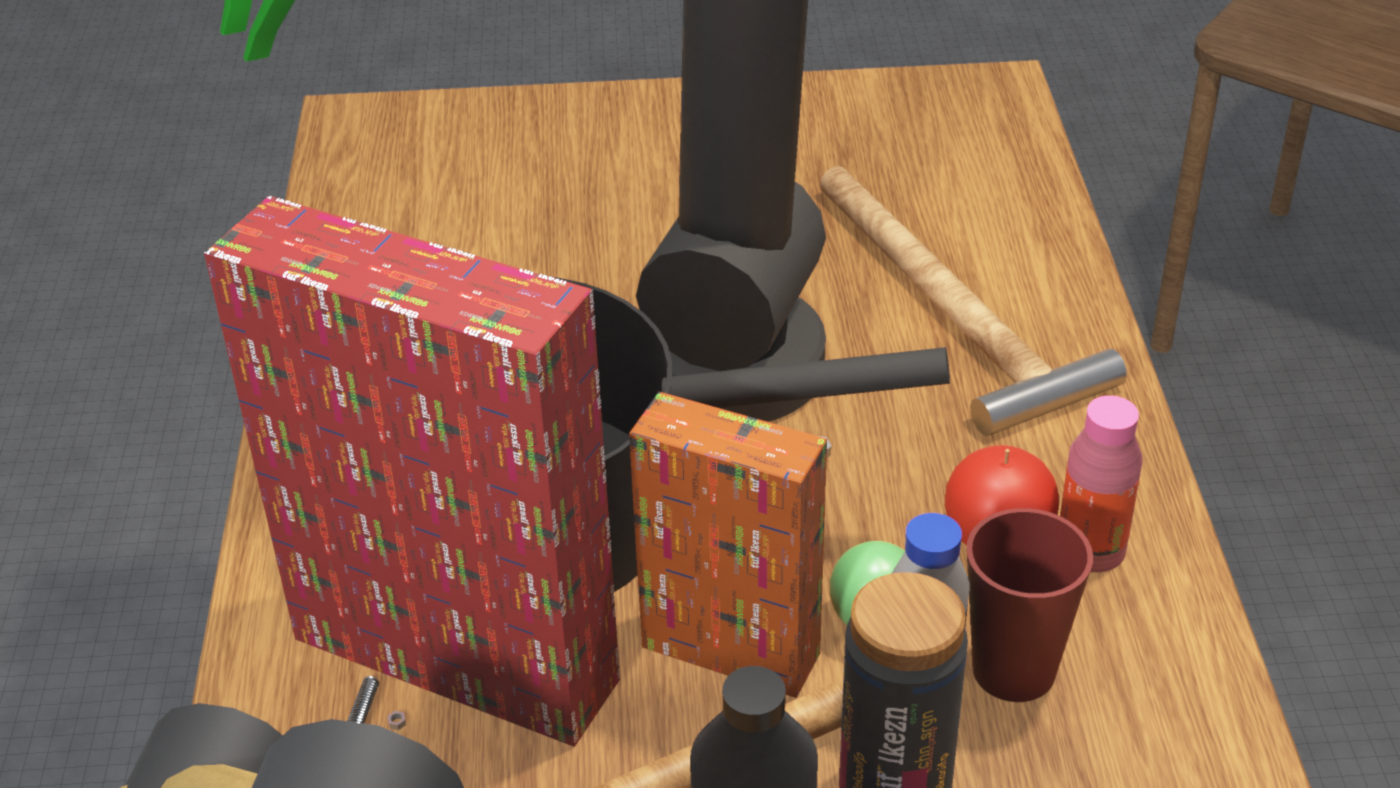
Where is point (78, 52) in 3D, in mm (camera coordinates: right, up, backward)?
(-1036, 569, -3171)

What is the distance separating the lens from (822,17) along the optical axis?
10.533ft

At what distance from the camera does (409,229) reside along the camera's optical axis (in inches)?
58.12

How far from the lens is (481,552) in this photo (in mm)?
1014

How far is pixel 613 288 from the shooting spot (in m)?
1.414

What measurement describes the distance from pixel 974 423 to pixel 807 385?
0.197 m

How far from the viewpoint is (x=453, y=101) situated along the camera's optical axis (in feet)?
5.301

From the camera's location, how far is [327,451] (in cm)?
102.1

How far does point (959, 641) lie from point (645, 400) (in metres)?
0.354

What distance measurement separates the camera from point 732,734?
0.907 metres

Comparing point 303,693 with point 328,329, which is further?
point 303,693

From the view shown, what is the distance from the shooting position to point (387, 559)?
105.8 cm

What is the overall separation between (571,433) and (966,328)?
467 millimetres

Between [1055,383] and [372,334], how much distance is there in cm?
52.7

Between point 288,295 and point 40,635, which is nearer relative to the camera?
point 288,295

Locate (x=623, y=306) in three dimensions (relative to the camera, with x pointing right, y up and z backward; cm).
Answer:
(-4.9, 5.6, -121.6)

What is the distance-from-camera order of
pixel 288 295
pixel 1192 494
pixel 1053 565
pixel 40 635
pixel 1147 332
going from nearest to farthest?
pixel 288 295, pixel 1053 565, pixel 1192 494, pixel 40 635, pixel 1147 332
